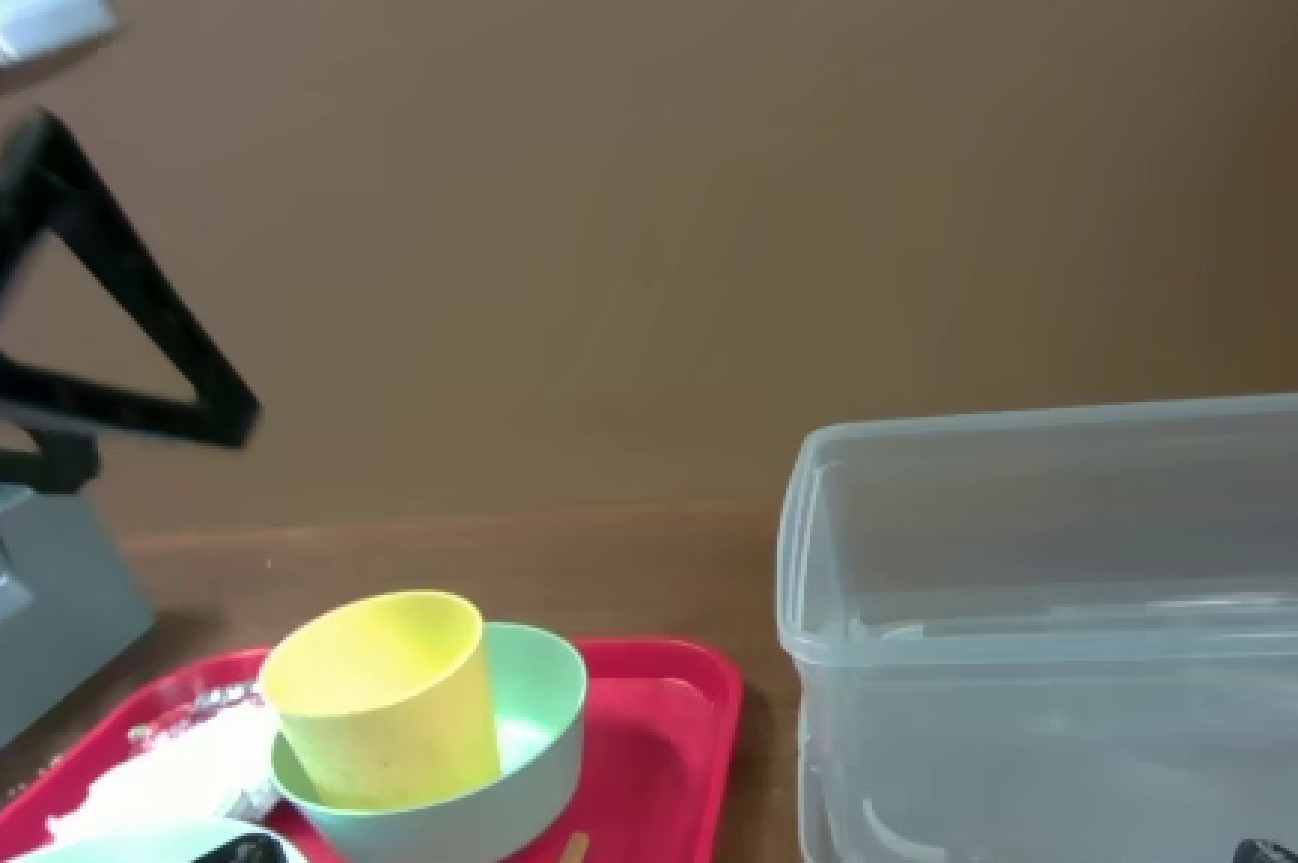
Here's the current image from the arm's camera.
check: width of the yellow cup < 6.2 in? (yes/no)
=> Yes
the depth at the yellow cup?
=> About 12.1 in
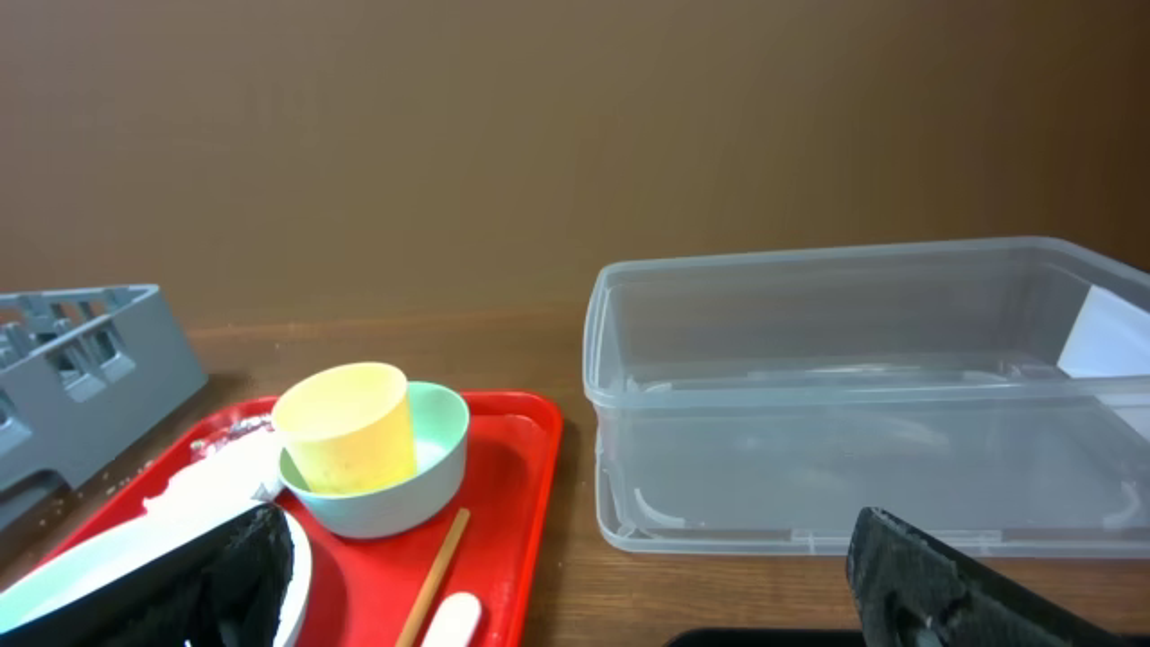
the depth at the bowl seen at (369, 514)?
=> About 12.8 in
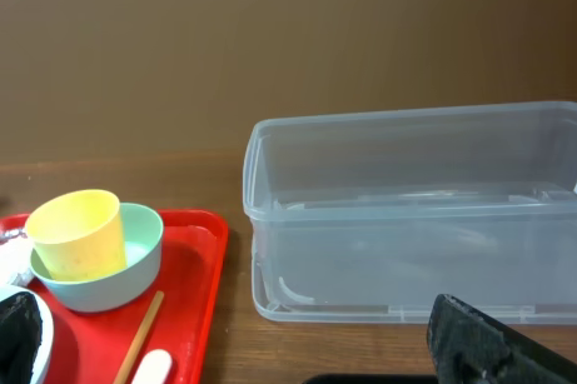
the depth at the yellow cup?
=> About 12.0 in
